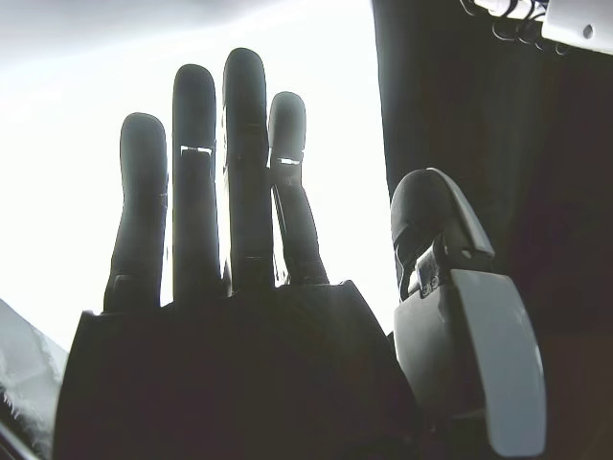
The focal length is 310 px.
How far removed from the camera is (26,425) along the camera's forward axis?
34.7cm

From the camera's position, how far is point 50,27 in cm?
22.8

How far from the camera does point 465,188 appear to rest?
74.9 cm
